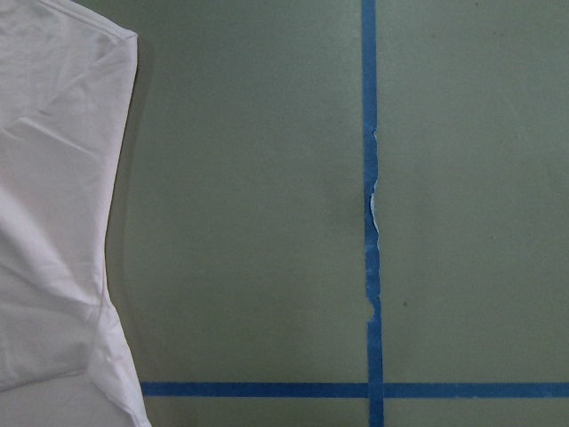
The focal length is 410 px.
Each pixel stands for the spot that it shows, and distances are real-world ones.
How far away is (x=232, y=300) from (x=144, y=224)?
0.083m

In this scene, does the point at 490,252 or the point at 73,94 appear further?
the point at 73,94

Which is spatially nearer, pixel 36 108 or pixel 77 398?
pixel 77 398

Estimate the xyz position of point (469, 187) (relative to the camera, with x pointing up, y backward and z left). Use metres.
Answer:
(0.017, -0.282, -0.126)

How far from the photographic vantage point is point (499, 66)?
0.287m

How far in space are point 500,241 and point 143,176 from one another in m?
0.252

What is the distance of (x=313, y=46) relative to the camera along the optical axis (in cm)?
29.6

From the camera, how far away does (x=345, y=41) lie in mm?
295

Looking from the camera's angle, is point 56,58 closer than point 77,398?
No

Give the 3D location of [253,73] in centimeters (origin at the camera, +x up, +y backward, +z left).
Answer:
(10.0, -29.6, 2.3)

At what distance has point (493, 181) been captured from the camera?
28.1 centimetres

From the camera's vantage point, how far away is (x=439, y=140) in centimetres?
28.6

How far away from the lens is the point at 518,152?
28.2 cm

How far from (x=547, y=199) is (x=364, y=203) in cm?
12.3

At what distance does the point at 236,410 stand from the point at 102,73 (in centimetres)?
25.8

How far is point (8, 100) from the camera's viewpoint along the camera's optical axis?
305 millimetres

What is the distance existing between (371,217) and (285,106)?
3.91 inches

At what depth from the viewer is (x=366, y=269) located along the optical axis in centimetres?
28.1

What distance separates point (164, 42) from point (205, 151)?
0.288ft

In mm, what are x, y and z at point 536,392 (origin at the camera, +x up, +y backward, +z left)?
(-119, -269, -165)

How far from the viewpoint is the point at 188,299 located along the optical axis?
0.939 ft
